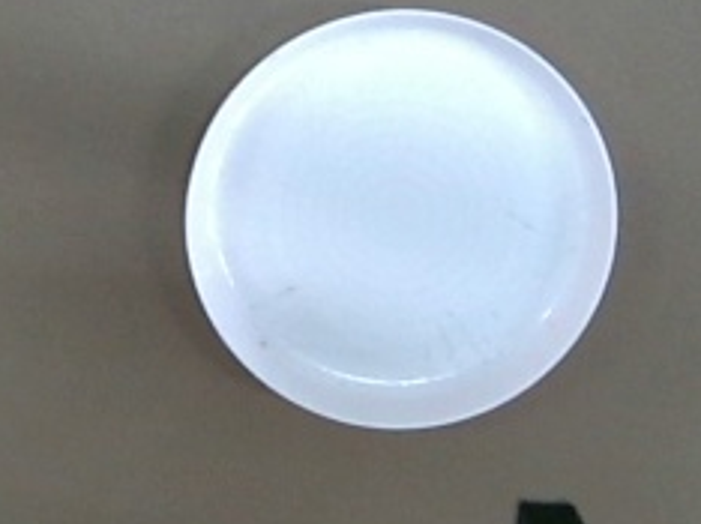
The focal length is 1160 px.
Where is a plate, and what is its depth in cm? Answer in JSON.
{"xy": [405, 178], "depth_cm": 50.9}
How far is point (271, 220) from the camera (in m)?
0.512
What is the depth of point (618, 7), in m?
0.500
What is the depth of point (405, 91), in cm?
50.2
